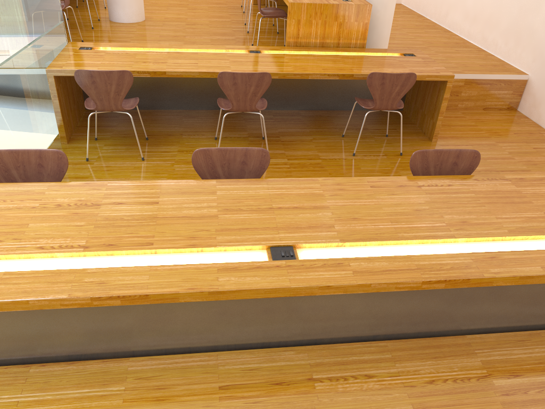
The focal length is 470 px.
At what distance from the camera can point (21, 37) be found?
398cm

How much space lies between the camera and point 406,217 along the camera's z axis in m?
2.07

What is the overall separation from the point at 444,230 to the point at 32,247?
1645 mm

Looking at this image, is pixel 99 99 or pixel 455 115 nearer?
pixel 99 99

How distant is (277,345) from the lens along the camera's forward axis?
1.84 meters

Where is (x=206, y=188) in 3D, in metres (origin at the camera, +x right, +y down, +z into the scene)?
(-0.31, -0.07, 2.18)

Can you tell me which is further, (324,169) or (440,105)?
(440,105)

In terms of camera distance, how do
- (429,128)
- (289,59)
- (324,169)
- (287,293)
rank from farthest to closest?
(429,128) → (289,59) → (324,169) → (287,293)

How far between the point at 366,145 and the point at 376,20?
152 centimetres

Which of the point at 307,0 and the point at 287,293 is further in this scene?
the point at 307,0

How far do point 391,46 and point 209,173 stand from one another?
390cm

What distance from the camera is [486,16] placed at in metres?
5.52

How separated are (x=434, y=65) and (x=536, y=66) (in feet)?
4.61

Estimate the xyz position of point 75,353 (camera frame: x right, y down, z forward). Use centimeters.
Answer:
(-72, 54, 172)

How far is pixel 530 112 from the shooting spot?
481 centimetres

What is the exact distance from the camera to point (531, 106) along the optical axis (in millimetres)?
4789

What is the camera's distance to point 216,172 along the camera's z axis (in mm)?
2382

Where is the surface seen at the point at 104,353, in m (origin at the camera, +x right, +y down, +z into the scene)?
(-0.62, 0.55, 1.74)

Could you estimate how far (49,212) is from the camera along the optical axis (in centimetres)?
195

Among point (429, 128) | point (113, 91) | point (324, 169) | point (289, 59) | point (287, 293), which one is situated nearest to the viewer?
point (287, 293)

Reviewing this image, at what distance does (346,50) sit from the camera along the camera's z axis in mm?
4314

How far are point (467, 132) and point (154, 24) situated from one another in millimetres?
3794

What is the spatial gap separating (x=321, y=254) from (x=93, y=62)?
8.82 ft
